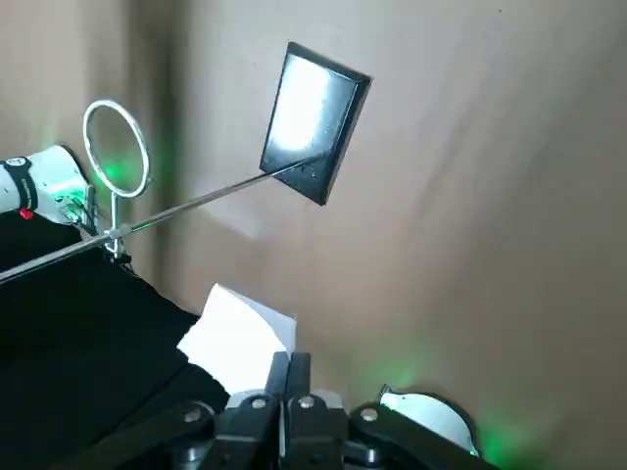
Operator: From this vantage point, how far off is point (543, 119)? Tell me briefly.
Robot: Roughly 17 inches from the viewpoint.
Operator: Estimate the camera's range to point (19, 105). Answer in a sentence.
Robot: That's 39 inches.
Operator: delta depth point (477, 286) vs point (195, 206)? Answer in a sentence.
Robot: It's 4 inches farther away.
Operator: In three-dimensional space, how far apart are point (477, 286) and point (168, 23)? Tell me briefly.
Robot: Around 26 inches, point to point.
